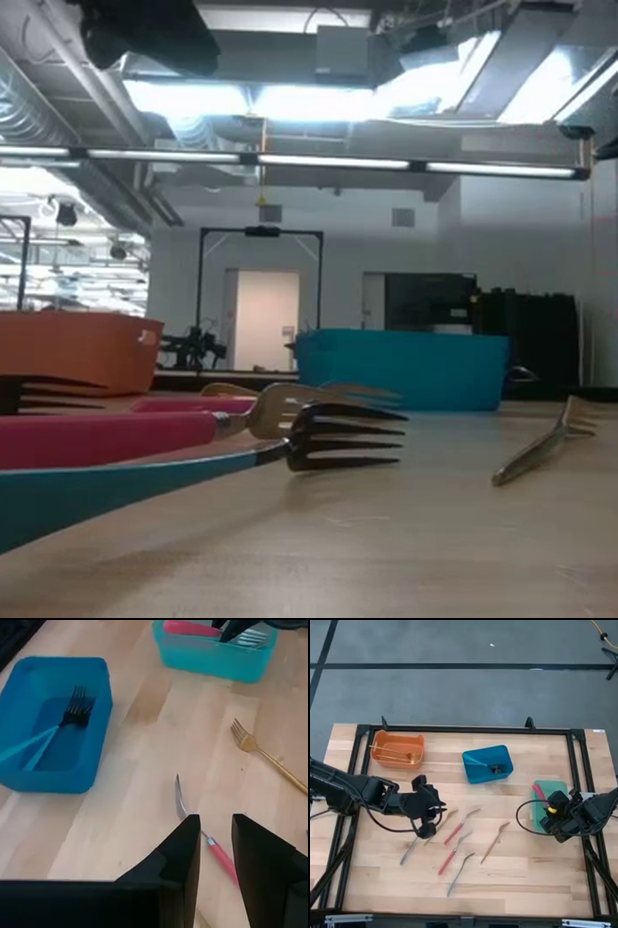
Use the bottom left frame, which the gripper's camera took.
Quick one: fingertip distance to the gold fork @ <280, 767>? around 28.1 centimeters
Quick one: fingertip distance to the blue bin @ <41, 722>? around 38.9 centimeters
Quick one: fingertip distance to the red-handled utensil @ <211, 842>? around 20.4 centimeters
